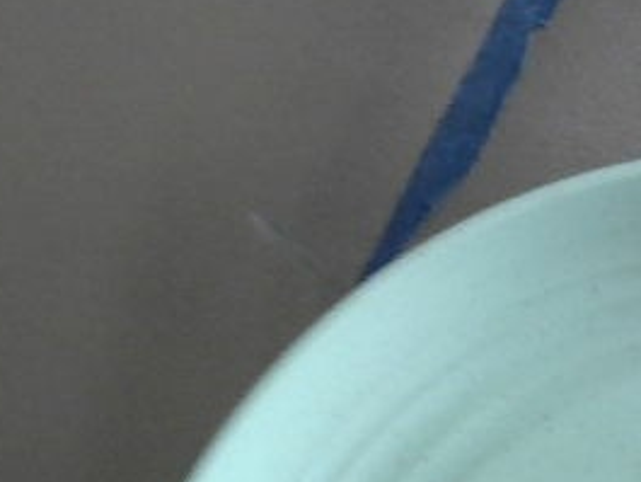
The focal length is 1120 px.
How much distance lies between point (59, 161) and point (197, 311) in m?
0.040

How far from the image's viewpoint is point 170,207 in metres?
0.224

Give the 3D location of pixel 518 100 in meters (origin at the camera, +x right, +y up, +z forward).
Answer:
(0.040, 0.028, 0.224)

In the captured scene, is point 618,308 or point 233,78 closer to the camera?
point 618,308

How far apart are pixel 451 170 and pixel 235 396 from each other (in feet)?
0.201

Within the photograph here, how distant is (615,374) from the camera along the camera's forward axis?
0.206 metres

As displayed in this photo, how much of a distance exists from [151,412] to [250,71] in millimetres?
70

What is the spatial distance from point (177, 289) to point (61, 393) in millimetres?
30

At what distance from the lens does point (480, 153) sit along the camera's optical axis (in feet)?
0.731

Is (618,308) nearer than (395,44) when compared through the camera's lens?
Yes

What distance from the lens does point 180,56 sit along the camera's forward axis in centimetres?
22.8

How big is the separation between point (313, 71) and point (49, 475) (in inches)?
3.70

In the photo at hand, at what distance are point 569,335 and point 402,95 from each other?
5.9cm

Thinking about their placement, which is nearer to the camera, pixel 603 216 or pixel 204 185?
pixel 603 216

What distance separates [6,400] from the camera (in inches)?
8.69

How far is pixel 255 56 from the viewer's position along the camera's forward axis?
0.227 meters

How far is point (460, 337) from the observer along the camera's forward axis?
0.648 ft

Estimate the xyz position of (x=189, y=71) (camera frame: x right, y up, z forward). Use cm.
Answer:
(-2.5, 3.3, 22.8)

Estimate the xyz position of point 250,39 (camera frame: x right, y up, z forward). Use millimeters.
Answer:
(-14, 40, 228)

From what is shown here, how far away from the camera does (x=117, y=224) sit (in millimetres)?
224

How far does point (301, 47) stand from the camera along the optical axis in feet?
0.745
